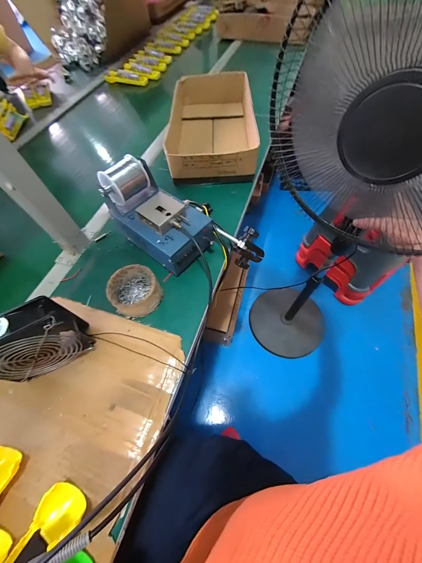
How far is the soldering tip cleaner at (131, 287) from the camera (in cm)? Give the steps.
Endpoints: (105, 291), (162, 291)
Physical span ≈ 10.3 cm
Span in the image = 162 − 105 = 57 px
Focal length ≈ 230 px
Distance = focal length × physical span ÷ span in the image = 230 × 10.3 ÷ 57 = 41.6 cm
